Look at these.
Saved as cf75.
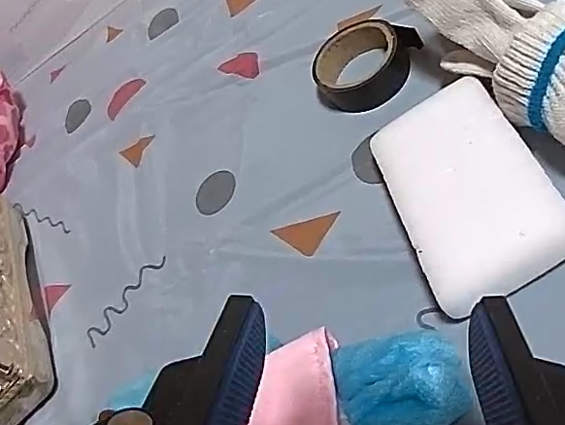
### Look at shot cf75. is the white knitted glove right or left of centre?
right

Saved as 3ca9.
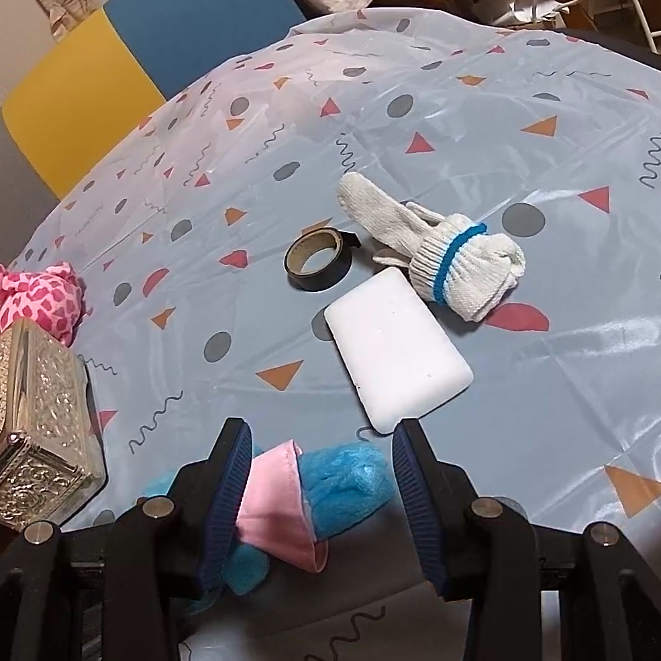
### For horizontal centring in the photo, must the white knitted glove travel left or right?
left

